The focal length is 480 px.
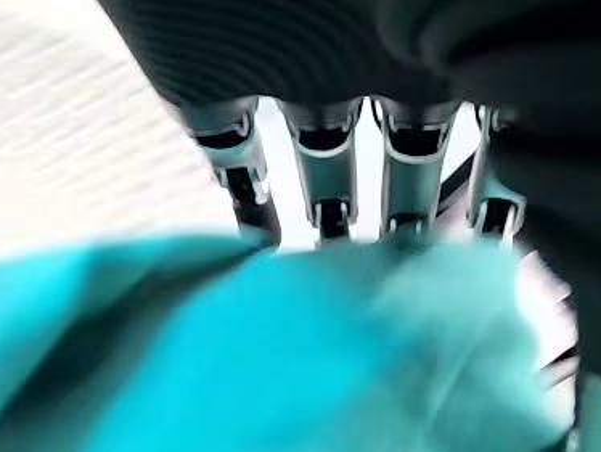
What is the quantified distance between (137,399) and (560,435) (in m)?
0.093

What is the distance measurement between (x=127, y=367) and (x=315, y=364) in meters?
0.042

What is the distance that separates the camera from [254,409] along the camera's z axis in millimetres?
102

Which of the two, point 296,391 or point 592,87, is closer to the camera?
point 592,87

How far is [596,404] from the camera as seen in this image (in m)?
0.073

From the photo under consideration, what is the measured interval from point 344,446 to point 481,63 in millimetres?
76

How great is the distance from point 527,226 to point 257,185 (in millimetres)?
86

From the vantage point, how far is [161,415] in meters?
0.102

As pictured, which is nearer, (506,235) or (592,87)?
(592,87)

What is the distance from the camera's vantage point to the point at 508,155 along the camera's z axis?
0.208 ft

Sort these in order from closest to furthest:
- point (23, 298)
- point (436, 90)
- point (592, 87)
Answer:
point (592, 87)
point (436, 90)
point (23, 298)

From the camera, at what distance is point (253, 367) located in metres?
0.106

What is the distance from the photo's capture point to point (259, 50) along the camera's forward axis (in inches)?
3.28

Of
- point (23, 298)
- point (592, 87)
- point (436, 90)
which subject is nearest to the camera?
point (592, 87)

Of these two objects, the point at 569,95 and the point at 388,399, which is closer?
the point at 569,95

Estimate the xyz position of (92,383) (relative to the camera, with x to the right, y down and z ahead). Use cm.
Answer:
(-4.7, 3.6, 11.1)

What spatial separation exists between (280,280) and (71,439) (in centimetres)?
5.6

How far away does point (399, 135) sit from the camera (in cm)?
12.4

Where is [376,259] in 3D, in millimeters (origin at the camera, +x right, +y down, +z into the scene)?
(19, 8, 119)

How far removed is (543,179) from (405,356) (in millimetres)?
60

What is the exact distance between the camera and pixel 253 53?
84 mm

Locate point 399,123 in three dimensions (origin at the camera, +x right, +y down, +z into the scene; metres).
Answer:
(0.024, -0.024, 0.119)

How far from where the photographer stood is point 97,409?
0.349 ft
